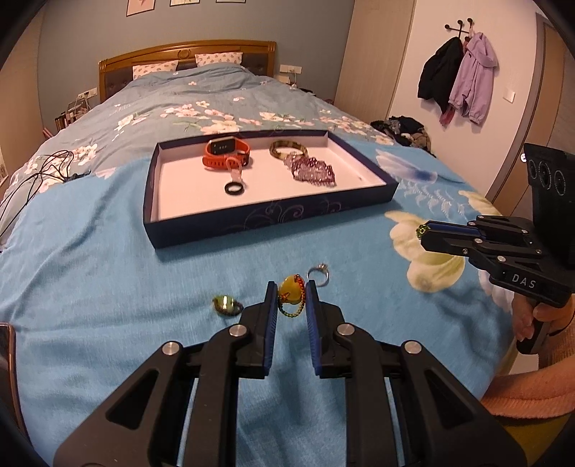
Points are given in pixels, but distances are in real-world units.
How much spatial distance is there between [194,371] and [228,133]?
32.8 cm

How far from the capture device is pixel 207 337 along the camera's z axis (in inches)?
5.17

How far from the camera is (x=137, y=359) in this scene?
4.11 inches

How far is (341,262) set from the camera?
0.200 m

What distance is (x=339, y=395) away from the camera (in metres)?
0.113

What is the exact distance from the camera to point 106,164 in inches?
14.77

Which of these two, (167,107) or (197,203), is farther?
(167,107)

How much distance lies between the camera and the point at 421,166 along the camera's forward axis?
427 mm

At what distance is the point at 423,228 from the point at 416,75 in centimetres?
202.0

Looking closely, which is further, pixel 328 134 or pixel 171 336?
pixel 328 134

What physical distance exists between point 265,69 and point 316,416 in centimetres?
244.5

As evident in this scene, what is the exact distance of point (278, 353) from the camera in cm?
13.3

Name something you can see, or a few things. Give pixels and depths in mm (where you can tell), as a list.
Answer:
- silver ring (318, 274)
- blue floral blanket (107, 287): 135 mm
- yellow pendant (290, 287): 126 mm
- green ring (225, 304)

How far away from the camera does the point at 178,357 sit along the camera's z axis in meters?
0.061

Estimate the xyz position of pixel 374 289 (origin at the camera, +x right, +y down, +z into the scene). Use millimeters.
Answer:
(75, 51, 182)

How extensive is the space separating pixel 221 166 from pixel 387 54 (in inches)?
89.41

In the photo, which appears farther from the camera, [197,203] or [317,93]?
[317,93]

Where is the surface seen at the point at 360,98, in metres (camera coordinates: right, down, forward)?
(0.771, -1.450, 2.022)
